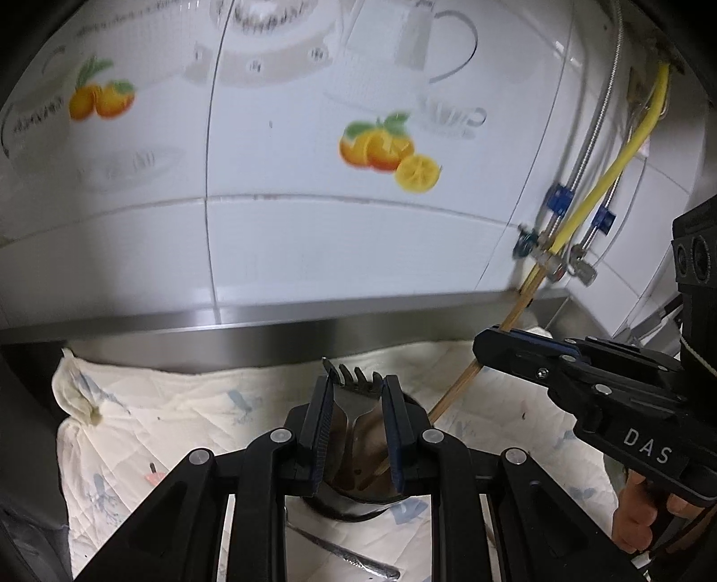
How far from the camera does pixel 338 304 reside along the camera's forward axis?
287mm

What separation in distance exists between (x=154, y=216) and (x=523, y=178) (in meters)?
0.38

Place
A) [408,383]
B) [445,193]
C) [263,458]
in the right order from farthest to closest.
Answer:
[408,383], [445,193], [263,458]

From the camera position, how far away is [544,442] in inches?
12.64

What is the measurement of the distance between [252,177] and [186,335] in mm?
153

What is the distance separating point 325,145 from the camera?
0.18 m

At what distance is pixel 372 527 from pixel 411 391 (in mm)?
186

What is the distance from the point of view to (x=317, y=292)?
278mm

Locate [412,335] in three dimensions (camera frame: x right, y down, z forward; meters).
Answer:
(0.066, 0.030, 0.340)

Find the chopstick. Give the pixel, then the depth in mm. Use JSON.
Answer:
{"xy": [456, 389], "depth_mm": 145}

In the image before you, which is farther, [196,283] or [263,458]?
[196,283]

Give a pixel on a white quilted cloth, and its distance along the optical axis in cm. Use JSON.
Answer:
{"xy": [179, 411], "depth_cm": 25.4}

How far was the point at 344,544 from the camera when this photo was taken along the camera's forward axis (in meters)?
0.20

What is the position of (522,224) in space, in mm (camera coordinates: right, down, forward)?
(218, -116, 311)

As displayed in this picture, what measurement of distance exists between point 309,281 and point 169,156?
175 mm

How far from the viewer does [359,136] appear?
0.602ft

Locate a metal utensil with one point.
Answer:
(353, 559)

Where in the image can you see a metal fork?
(353, 401)

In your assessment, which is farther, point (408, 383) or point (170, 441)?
point (408, 383)

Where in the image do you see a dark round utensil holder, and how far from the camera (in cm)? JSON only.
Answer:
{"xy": [358, 501], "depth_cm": 15.2}

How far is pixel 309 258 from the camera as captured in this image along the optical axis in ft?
0.82

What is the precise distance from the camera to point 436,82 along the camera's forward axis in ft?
0.53
